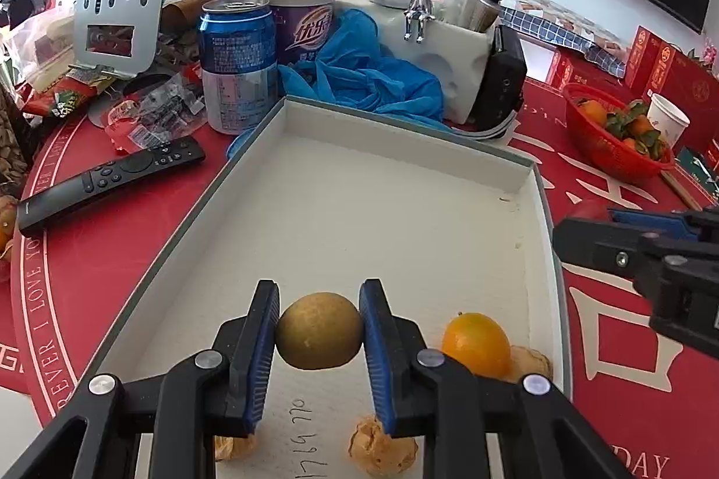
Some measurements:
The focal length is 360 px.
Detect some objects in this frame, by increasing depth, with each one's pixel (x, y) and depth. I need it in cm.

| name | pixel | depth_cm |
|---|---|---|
| walnut | [226, 449] | 10.8 |
| walnut | [377, 454] | 11.1 |
| walnut | [525, 361] | 13.8 |
| orange tangerine | [476, 341] | 14.0 |
| black remote control | [36, 212] | 19.9 |
| red fruit basket | [607, 153] | 27.7 |
| blue cloth | [353, 69] | 31.2 |

